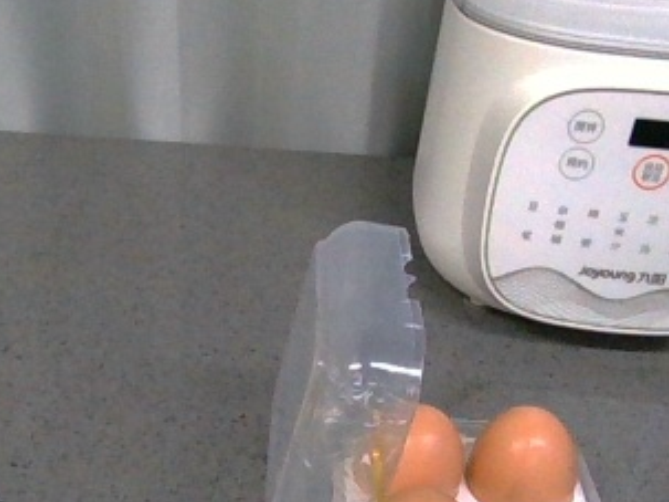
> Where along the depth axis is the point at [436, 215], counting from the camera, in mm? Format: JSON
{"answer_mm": 508}
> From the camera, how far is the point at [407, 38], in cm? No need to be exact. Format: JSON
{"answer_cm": 69}
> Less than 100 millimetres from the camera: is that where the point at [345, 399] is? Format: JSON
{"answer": false}
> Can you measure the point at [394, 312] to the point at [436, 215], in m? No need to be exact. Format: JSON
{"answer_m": 0.26}
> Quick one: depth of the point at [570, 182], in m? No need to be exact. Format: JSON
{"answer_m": 0.45}
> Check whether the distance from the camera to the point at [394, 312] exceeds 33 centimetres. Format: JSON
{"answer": false}
